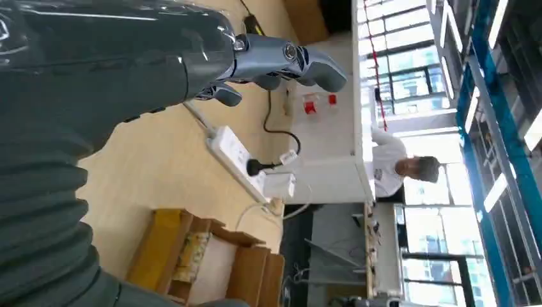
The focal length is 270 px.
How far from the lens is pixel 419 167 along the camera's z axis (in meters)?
1.803

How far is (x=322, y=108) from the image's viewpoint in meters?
0.784

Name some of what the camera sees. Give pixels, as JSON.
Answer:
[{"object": "cards", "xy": [192, 254]}]
